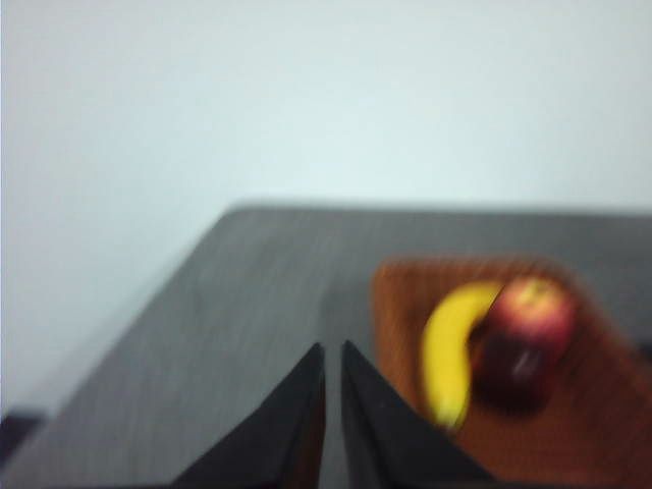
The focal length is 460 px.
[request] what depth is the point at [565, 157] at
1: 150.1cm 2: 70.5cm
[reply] 2: 70.5cm
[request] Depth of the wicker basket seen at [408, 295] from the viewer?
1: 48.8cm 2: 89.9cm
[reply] 1: 48.8cm
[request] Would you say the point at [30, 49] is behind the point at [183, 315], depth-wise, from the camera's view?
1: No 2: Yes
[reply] 2: Yes
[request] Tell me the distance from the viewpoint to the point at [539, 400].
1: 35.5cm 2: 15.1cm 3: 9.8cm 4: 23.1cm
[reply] 1: 35.5cm
